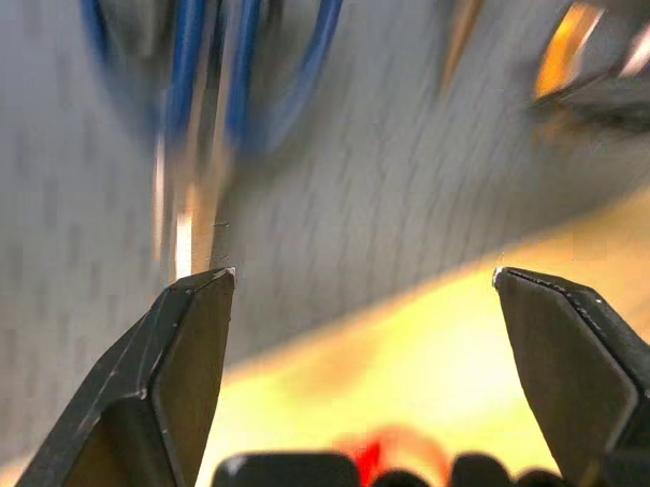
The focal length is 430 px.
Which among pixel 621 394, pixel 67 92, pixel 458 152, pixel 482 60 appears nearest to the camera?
pixel 621 394

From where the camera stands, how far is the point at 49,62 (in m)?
0.154

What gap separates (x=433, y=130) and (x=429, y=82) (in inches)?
1.26

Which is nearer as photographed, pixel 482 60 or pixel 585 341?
pixel 585 341

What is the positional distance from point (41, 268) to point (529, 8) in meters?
0.292

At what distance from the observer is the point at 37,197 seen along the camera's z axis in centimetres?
18.0

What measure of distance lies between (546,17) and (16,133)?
0.919 ft

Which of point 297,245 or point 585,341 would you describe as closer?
point 585,341

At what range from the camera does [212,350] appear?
0.087 m

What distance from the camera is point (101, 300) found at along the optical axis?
0.732 ft

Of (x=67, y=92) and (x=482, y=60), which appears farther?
(x=482, y=60)

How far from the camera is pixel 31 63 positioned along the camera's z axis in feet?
0.500

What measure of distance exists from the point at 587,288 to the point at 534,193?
30.8 cm

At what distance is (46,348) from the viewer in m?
0.228

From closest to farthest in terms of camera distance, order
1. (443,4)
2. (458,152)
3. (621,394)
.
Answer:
(621,394)
(443,4)
(458,152)

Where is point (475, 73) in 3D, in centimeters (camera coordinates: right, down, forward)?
(8.9, -10.1, 24.8)

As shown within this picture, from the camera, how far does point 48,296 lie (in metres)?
0.210

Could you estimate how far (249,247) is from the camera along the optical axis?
0.246 meters

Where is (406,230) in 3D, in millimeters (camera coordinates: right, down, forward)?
(58, -10, 303)

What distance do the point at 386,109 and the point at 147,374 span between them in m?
0.203

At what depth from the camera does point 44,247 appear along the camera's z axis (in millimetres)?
194

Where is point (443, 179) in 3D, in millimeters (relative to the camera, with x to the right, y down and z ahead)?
(81, -44, 289)

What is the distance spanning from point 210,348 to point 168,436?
0.90 inches
